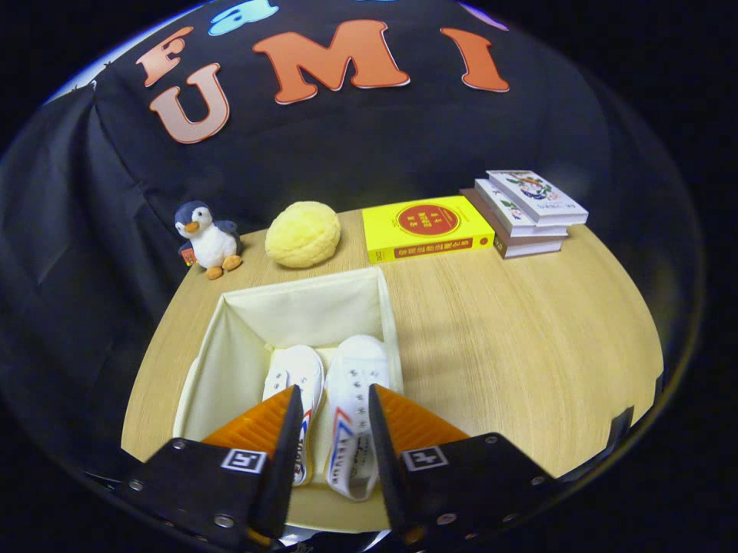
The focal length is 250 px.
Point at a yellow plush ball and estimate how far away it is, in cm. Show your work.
Location: (303, 233)
Opposite edges: (266, 234), (340, 234)
Size in pixels = 340 − 266 = 74 px
Physical size ≈ 15.4 cm
Distance = focal length × physical size ÷ size in pixels = 250 × 15.4 ÷ 74 = 52.0 cm
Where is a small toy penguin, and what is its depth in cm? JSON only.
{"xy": [214, 248], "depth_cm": 60.1}
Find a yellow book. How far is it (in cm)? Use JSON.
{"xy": [422, 227], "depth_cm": 49.1}
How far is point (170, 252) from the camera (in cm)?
97.6
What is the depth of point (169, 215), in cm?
88.8
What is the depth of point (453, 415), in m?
0.247
